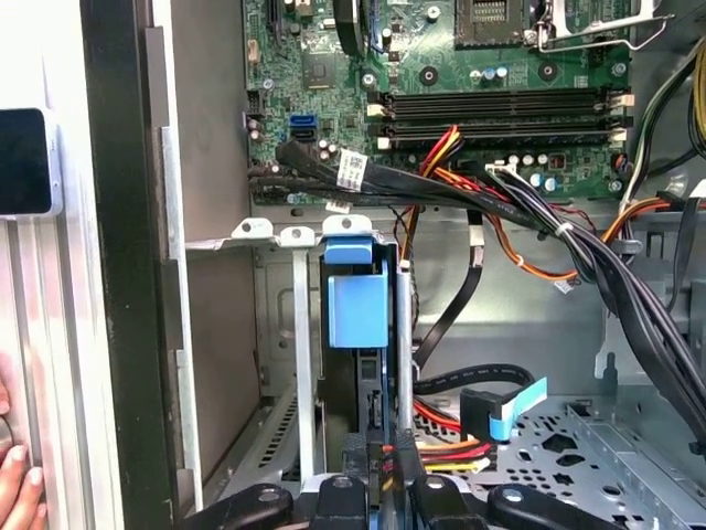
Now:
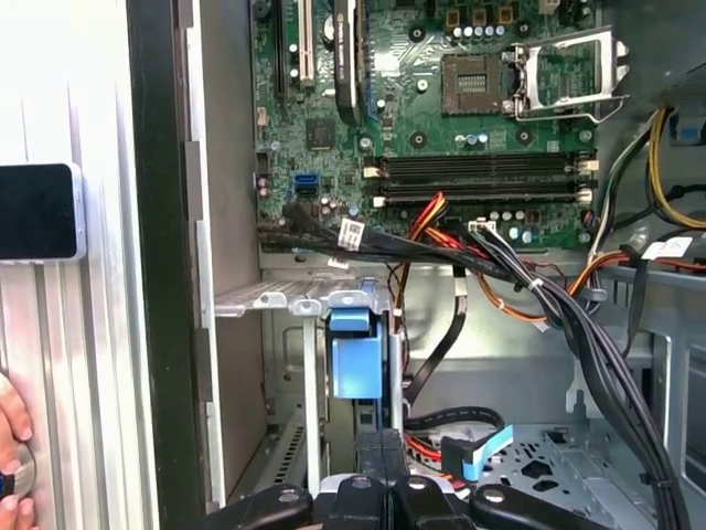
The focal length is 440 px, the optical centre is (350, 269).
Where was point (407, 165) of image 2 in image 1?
[416, 103]
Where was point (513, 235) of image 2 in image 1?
[534, 182]
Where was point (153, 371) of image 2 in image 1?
[111, 311]
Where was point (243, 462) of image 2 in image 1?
[231, 432]
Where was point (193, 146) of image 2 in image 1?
[156, 33]
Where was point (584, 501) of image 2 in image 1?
[616, 477]
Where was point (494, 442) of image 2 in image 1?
[524, 398]
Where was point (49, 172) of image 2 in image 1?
[19, 118]
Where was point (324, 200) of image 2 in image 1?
[323, 143]
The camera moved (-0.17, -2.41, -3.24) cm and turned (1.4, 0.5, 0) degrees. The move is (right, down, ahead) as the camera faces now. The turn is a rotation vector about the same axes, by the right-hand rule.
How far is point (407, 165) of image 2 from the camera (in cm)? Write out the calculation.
In image 1: (416, 103)
Lens distortion: small
Corrected for the turn = (416, 103) rotated by (-1.4, -0.5, 0) degrees = (412, 115)
Disparity in y = 115 - 165 = -50 px
Pixels from centre = 115 - 269 = -154 px
Depth = (focal length × move down - pixels from centre × move ahead) / disparity = (440 × (-2.41) - (-154) × (-3.24)) / (-50) = (-1060.4 - 498.96) / (-50) = -1559.36 / (-50) = 31.2 cm
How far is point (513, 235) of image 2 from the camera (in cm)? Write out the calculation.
In image 1: (534, 182)
Lens distortion: small
Corrected for the turn = (534, 182) rotated by (-1.4, -0.5, 0) degrees = (529, 193)
Disparity in y = 193 - 235 = -42 px
Pixels from centre = 193 - 269 = -76 px
Depth = (focal length × move down - pixels from centre × move ahead) / disparity = (440 × (-2.41) - (-76) × (-3.24)) / (-42) = (-1060.4 - 246.24) / (-42) = -1306.64 / (-42) = 31.1 cm
